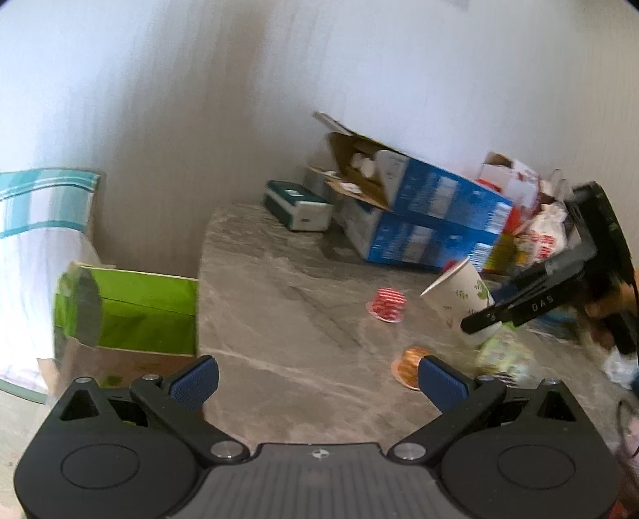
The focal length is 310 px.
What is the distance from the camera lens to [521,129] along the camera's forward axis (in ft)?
2.661

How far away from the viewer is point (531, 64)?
2.281 feet

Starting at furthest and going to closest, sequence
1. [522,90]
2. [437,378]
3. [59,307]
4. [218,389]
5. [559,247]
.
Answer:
1. [522,90]
2. [559,247]
3. [59,307]
4. [218,389]
5. [437,378]

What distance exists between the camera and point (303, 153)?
685 mm

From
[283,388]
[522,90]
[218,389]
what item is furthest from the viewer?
[522,90]

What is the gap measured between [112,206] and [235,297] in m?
0.470

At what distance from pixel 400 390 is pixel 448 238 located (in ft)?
1.241

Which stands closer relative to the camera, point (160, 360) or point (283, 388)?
point (283, 388)

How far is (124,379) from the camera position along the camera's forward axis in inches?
12.82

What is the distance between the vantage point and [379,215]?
0.526 meters

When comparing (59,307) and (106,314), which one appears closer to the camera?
(106,314)

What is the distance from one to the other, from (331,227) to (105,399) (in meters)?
0.626

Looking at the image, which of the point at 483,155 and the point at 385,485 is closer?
the point at 385,485

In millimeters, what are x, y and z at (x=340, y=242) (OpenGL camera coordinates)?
(41, 33, -614)

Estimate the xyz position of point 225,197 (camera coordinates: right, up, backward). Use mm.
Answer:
(-215, 145, -678)

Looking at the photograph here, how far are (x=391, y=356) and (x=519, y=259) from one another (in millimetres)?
474

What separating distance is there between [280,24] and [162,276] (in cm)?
56.4

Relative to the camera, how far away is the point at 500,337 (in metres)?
0.329

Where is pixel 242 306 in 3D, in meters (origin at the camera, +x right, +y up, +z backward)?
(-0.092, -0.056, -0.359)

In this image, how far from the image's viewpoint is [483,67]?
678 mm

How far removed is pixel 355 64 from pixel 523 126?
63.5cm

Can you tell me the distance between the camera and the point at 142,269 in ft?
2.251

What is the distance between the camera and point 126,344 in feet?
1.019
